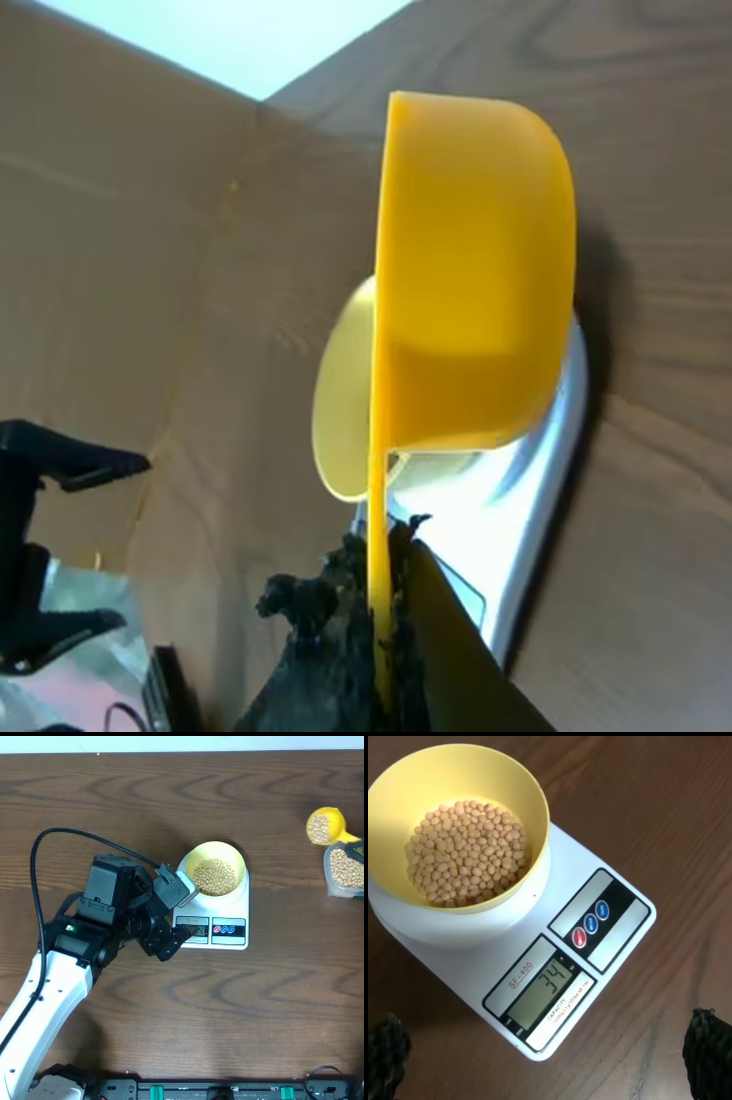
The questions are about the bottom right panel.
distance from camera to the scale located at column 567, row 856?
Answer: 26.7 cm
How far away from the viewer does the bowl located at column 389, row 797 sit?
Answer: 21.9 cm
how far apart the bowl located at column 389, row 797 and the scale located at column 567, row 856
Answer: 13.5 cm
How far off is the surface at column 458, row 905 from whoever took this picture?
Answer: 22.6 cm
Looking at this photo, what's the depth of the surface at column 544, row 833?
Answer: 20.8 cm
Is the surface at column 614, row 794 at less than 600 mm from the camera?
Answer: yes
